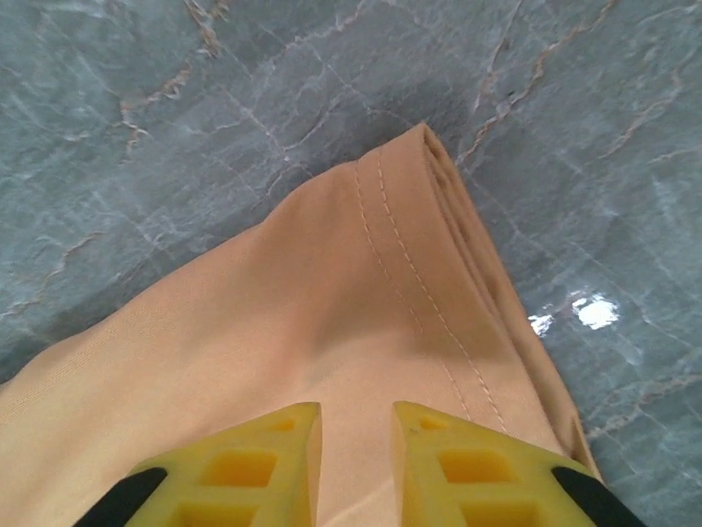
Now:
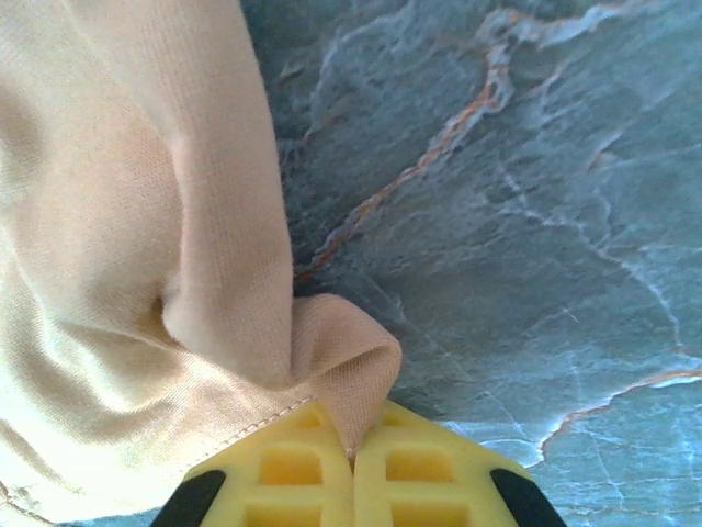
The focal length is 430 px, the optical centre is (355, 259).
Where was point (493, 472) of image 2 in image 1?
on the gripper
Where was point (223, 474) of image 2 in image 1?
on the gripper
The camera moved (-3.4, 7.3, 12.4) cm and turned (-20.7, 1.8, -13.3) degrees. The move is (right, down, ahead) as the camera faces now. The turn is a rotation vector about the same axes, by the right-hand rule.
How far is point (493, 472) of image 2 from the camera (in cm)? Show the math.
Match in image 1: it moves with the camera, so can't triangulate
Depth by eye ~ 6.2 cm
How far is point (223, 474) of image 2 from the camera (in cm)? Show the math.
Match in image 1: it moves with the camera, so can't triangulate
Depth by eye ~ 6.3 cm
